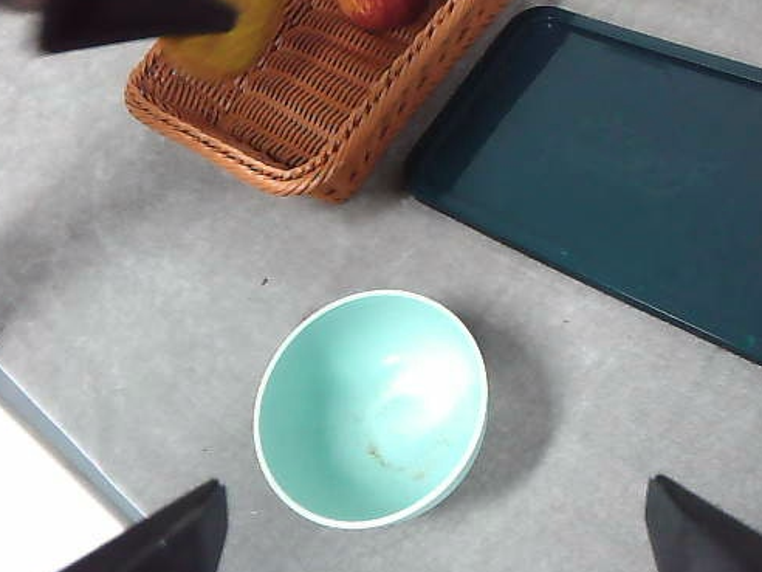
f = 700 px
Answer with one object name: which is closer to the gripper's fingertips, the basket seen at 316,87 or the bowl seen at 369,410?
The bowl.
Vertically in the frame, which direction is the dark teal rectangular plate seen at 674,180 from the bowl seen at 369,410: down or up?
Up.
Moving the dark teal rectangular plate seen at 674,180 horizontally to reach the basket seen at 316,87: right or left?
Left.
